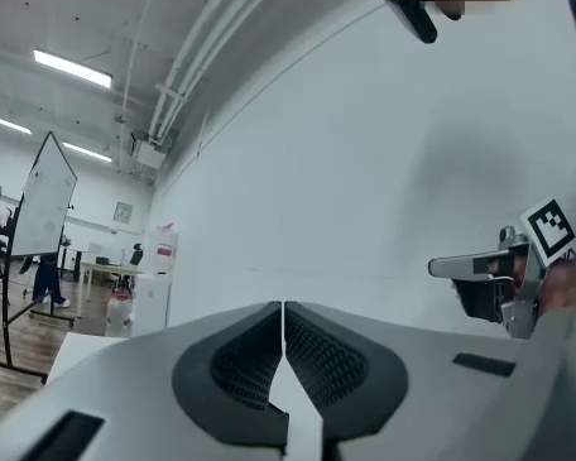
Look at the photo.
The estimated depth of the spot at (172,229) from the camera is 173.1 cm.
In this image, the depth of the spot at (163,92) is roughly 159.9 cm.
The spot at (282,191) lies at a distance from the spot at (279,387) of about 63.8 cm.
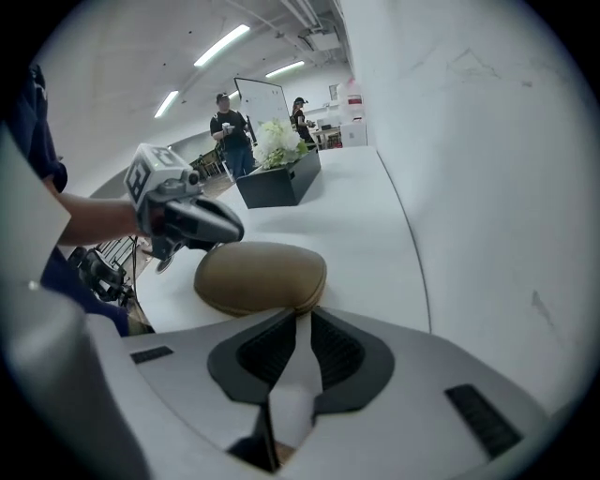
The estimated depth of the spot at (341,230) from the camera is 20.9 cm.
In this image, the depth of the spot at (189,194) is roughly 17.5 cm.
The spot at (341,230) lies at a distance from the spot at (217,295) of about 17.8 cm.
